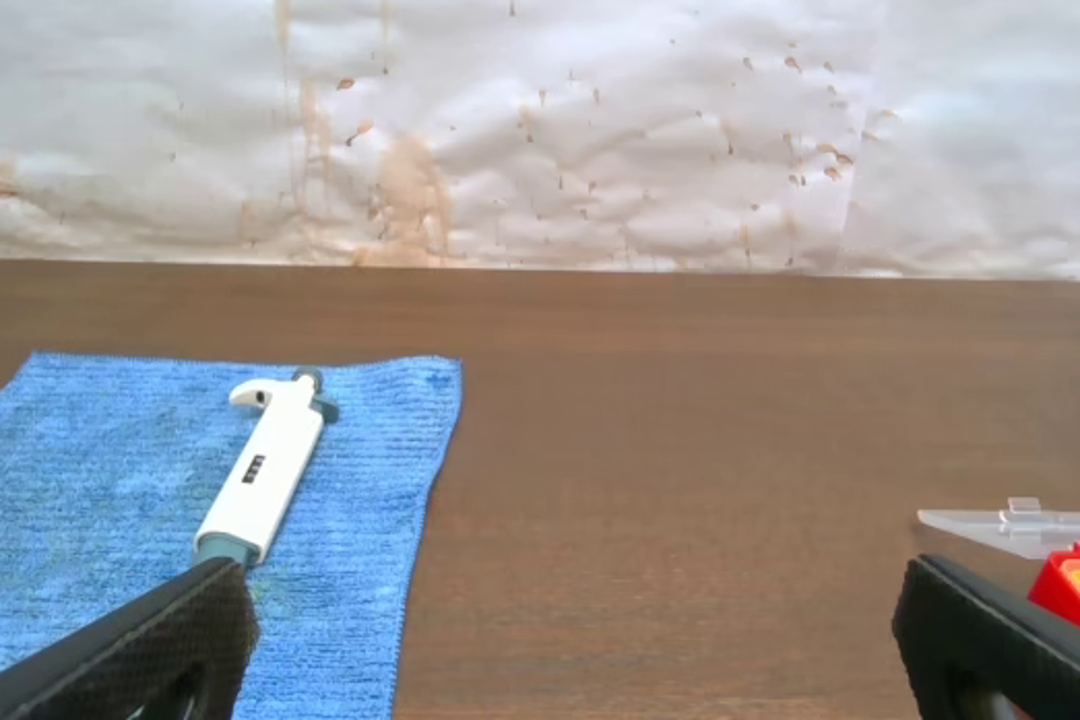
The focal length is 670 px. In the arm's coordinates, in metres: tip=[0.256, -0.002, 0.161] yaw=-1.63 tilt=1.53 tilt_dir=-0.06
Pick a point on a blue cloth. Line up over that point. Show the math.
Blue cloth: at (65, 483)
Spot straight below the gripper: below the image
Offset right in the image ≈ -0.270 m
Offset up in the image ≈ 0.191 m
Image right, in the arm's axes = (cos(yaw), sin(yaw)) = (cos(-1.63), sin(-1.63)) = (-0.059, -0.998)
Image up, in the arm's axes = (-sin(yaw), cos(yaw)) = (0.998, -0.059)
Move = offset right × image right + offset up × image up = -0.270 × (-0.059, -0.998) + 0.191 × (0.998, -0.059) = (0.207, 0.258) m
New position = tip + move = (0.256, -0.002) + (0.207, 0.258) = (0.463, 0.256) m
Length of the move = √(0.207² + 0.258²) = 0.331 m
Already lined up (within 0.02 m)? 0.331 ≥ 0.02, so no
